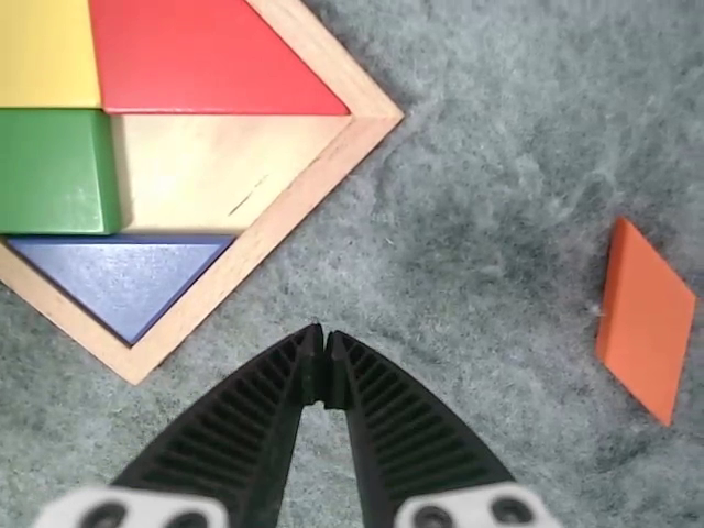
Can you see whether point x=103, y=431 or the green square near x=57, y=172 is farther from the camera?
point x=103, y=431

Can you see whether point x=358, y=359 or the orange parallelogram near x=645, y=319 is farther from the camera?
the orange parallelogram near x=645, y=319

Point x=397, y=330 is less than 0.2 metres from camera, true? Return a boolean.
true

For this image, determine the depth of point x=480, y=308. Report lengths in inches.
6.4 inches

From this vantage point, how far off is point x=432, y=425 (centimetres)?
9.6 centimetres

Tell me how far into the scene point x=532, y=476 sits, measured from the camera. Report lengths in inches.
7.1 inches

